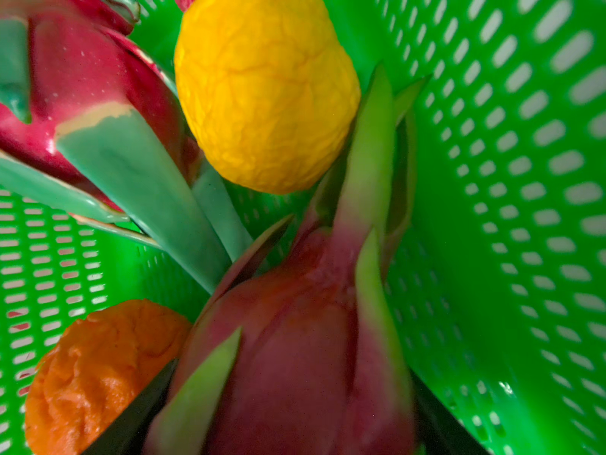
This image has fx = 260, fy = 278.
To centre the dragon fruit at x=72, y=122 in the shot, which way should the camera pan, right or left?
left
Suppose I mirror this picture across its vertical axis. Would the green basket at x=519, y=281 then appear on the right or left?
left
